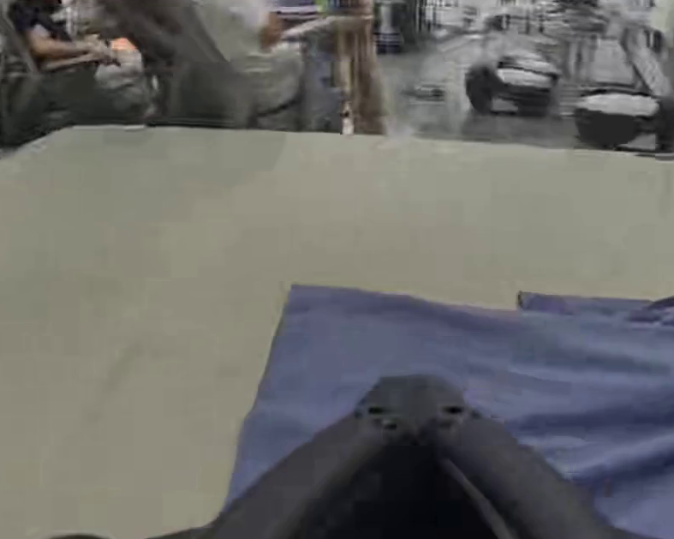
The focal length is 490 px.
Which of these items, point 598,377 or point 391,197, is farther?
point 391,197

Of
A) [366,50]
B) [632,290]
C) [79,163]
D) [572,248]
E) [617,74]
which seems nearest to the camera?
[632,290]

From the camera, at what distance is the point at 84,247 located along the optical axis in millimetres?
587

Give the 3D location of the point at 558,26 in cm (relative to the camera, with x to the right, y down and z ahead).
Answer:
(179.2, -194.3, 332.8)

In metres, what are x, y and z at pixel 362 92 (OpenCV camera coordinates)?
(0.131, -0.977, 2.586)

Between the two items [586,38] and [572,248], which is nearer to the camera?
[572,248]

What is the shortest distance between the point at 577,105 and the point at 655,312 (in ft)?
9.29

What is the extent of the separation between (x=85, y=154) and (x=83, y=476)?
0.85 m

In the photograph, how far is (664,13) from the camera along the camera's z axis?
237.0 centimetres

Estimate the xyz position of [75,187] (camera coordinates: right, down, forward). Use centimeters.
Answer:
(-46.2, -12.4, 78.0)

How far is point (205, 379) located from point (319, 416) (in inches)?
4.02

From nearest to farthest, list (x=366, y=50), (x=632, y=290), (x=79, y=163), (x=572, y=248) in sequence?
1. (x=632, y=290)
2. (x=572, y=248)
3. (x=79, y=163)
4. (x=366, y=50)

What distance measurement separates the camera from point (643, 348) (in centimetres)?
37.5

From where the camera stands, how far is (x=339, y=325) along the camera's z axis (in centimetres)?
45.2

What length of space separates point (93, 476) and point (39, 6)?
6.607 ft

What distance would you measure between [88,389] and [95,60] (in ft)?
4.93

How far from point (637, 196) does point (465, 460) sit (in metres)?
0.81

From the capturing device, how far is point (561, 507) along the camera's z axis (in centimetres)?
6.9

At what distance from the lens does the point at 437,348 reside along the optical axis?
409 mm

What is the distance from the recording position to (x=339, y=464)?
0.09 m

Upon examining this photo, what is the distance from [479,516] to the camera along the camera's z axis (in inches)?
3.18

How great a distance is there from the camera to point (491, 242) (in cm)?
60.0

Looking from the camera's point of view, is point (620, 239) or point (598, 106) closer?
point (620, 239)
